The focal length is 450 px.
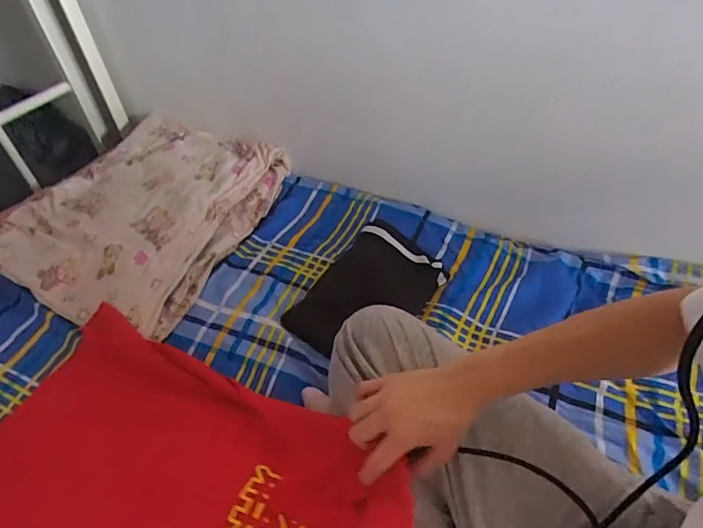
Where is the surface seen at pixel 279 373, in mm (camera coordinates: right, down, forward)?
(-110, 167, 676)

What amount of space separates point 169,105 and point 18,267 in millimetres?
497

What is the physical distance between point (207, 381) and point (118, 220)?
15.66 inches

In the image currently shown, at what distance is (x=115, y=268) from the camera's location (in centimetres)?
75.5

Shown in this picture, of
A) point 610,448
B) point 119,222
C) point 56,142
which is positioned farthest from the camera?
point 56,142

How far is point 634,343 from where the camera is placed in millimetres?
415

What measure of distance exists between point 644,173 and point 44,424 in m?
0.94

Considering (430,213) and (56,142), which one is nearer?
(430,213)

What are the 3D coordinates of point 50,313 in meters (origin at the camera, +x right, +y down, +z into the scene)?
(-0.513, 0.085, 0.740)

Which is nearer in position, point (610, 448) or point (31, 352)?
point (610, 448)

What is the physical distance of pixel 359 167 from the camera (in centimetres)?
83.3

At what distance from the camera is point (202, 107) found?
3.298 feet

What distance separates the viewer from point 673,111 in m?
0.55

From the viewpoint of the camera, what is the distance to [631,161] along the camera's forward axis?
650 mm

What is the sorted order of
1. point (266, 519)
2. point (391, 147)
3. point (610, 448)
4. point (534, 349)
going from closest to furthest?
point (534, 349), point (266, 519), point (610, 448), point (391, 147)

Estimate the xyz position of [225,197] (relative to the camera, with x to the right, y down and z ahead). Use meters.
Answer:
(-0.249, -0.131, 0.873)

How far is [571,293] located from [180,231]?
0.67 m

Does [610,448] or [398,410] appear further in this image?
[610,448]

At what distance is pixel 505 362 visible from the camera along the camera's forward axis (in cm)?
43.3

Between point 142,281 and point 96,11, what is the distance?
2.007 feet

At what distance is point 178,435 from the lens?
58.5 cm

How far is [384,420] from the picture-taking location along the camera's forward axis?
0.44 metres

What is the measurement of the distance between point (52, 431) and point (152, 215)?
40.3 cm
